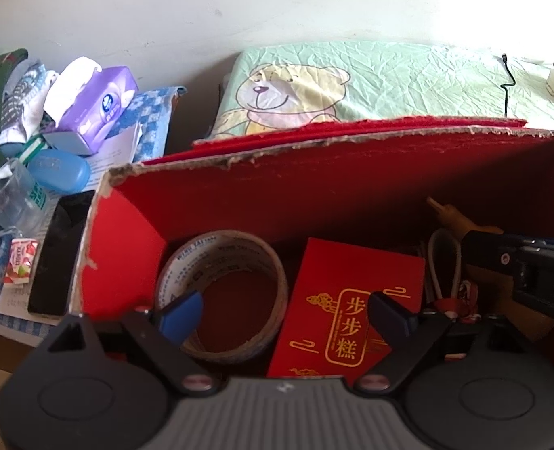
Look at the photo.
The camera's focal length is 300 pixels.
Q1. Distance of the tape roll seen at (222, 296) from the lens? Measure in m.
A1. 0.226 m.

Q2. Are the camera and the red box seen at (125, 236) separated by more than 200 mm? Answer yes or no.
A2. No.

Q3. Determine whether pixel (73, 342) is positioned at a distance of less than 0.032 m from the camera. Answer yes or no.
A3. No.

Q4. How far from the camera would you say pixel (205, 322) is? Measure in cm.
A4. 21.7 cm.

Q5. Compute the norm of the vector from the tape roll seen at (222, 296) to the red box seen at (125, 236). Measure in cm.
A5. 10.1 cm.

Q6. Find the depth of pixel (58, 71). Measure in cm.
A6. 44.3 cm.

